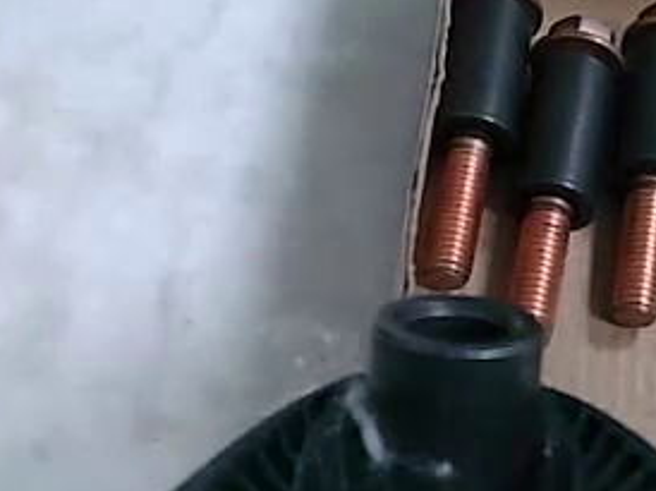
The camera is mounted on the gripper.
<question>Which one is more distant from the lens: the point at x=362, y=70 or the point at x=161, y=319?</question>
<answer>the point at x=362, y=70</answer>
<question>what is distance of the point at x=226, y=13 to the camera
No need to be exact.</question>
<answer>0.23 m</answer>
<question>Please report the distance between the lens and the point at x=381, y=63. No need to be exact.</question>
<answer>0.23 m</answer>
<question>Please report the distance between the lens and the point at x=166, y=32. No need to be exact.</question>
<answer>0.23 m</answer>
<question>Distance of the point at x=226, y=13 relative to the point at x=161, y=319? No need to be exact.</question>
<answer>0.07 m</answer>
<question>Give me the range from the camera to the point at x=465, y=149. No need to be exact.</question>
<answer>0.20 m</answer>
